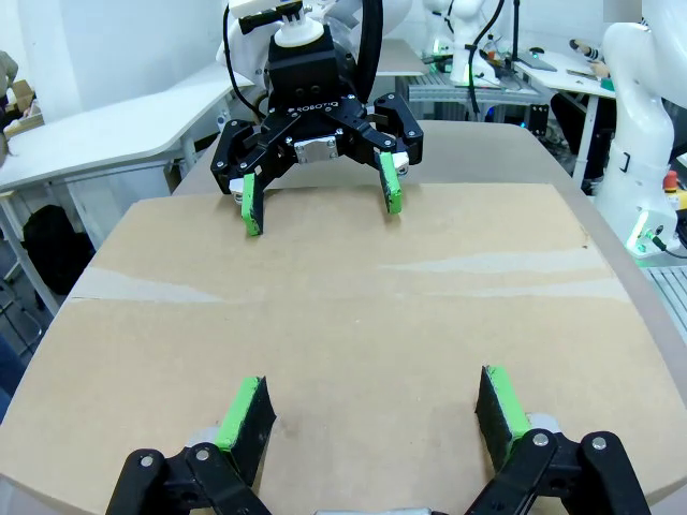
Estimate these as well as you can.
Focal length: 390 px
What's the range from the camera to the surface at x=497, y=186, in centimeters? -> 27.9 cm.
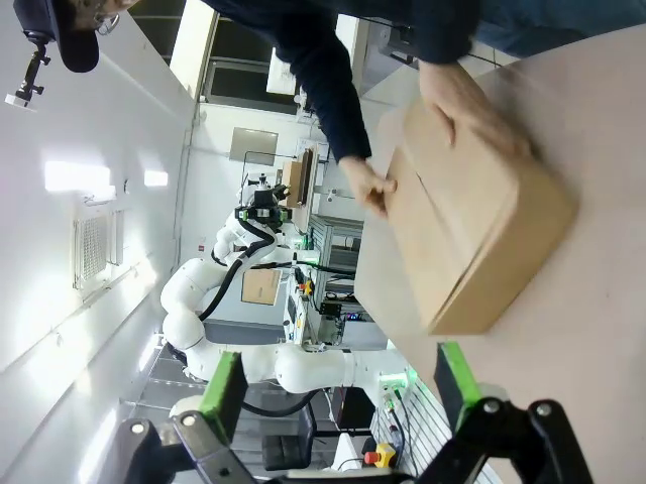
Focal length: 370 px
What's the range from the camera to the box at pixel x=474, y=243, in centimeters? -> 40.0 cm.
